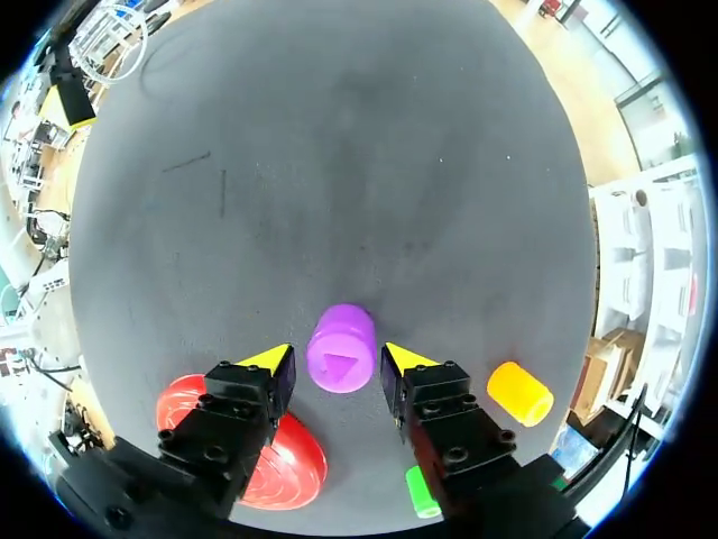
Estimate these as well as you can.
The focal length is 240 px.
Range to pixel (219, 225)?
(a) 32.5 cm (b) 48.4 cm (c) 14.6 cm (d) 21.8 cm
c
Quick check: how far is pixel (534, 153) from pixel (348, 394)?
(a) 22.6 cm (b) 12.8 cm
a
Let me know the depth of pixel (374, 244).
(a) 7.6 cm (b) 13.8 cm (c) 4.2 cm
b
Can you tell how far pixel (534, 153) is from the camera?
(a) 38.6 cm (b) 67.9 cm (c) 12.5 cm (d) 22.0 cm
c
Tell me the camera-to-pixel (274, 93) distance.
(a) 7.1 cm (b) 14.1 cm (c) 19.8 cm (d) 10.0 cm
b
